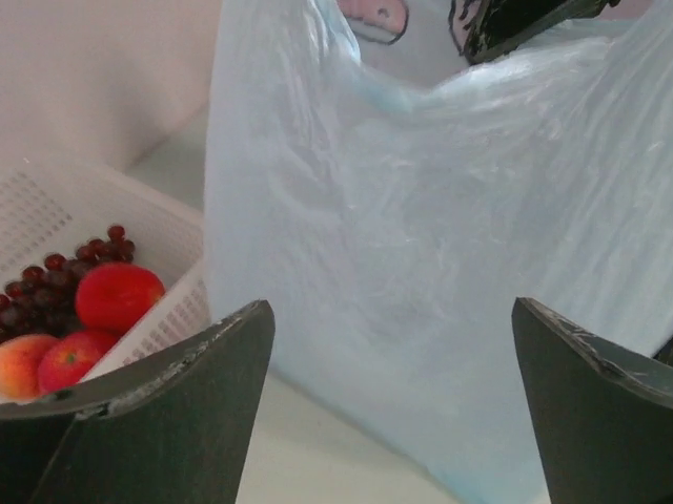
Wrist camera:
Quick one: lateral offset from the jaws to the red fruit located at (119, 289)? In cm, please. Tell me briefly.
Around 27.9 centimeters left.
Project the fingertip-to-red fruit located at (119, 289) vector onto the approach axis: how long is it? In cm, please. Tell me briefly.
18.4 centimeters along the approach axis.
